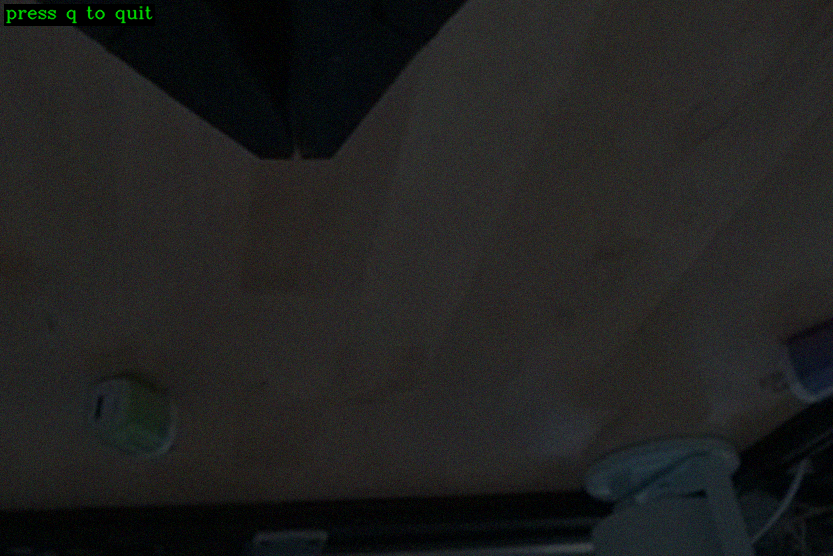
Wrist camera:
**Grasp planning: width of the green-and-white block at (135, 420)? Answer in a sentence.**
From the image, the width of the green-and-white block at (135, 420) is estimated at 4.3 cm.

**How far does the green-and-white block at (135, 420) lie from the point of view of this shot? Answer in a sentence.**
The z-distance from the camera to the green-and-white block at (135, 420) is 41.9 cm.

